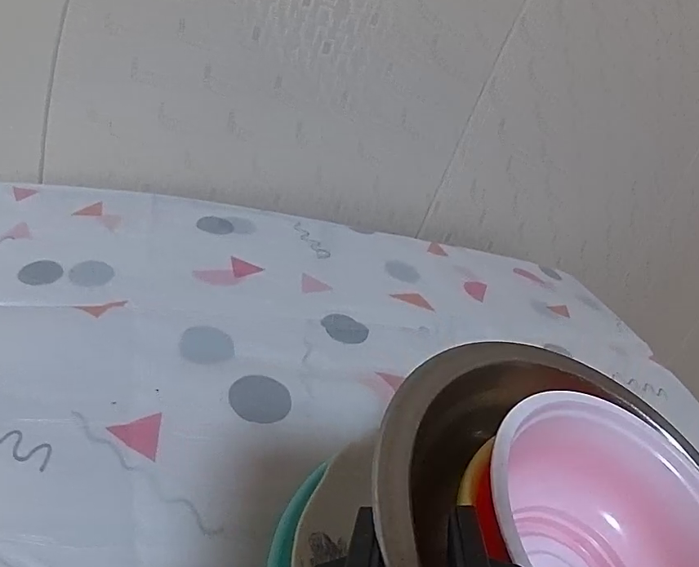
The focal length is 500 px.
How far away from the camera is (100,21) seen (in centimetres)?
31.8

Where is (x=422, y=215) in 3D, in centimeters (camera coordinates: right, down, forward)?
(7.3, -7.1, 50.8)

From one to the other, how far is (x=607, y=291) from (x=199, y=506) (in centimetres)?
66.5

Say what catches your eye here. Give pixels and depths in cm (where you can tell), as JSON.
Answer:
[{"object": "teal plate", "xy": [282, 538]}, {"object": "steel bowl", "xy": [420, 440], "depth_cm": 13.6}, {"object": "pink-white plastic bowl", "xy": [624, 512], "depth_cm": 15.7}, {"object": "red-yellow bowl", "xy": [475, 483], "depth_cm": 12.7}, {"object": "cream wall", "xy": [420, 24], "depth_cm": 39.7}, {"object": "white cloth", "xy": [54, 392], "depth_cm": 19.8}]

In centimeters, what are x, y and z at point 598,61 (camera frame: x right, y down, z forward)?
(25.2, -25.4, 45.5)

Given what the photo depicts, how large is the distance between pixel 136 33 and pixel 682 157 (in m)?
0.648

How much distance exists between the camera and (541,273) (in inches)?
20.78

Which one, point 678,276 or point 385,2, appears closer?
point 385,2

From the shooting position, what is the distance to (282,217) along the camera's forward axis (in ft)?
1.410

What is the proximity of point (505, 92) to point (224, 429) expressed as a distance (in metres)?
0.407

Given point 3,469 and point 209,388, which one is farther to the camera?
point 209,388

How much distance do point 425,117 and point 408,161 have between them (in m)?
0.047

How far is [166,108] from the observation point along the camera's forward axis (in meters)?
0.377

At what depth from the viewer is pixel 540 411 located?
0.148m

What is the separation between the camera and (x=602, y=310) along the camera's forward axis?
501 mm

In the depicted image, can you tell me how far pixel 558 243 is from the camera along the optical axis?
58.4cm

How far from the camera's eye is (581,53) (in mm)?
446
